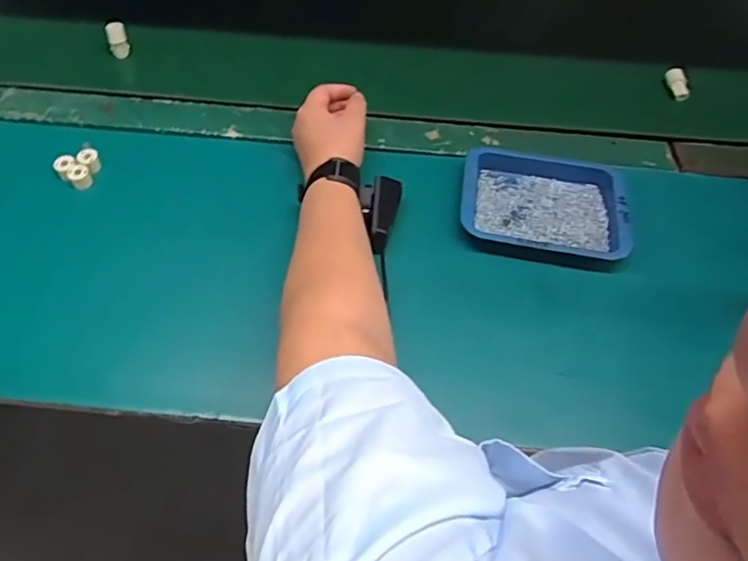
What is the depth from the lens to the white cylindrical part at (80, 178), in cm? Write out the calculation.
Edge pixels: (79, 163), (79, 190)
Actual size across the view ≈ 2.8 cm
Apparent size = 190 − 163 = 27 px
Focal length ≈ 590 px
Depth = focal length × actual size ÷ apparent size = 590 × 2.8 ÷ 27 = 61.2 cm
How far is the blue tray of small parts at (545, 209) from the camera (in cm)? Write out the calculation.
Edge pixels: (460, 196), (631, 223)
Actual size across the view ≈ 17.4 cm
Apparent size = √((631 − 460)² + (223 − 196)²) = 173 px
Depth = focal length × actual size ÷ apparent size = 590 × 17.4 ÷ 173 = 59.3 cm
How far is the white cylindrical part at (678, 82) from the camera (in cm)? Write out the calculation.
Edge pixels: (671, 68), (682, 101)
Actual size across the view ≈ 4.4 cm
Apparent size = √((682 − 671)² + (101 − 68)²) = 35 px
Depth = focal length × actual size ÷ apparent size = 590 × 4.4 ÷ 35 = 74.2 cm
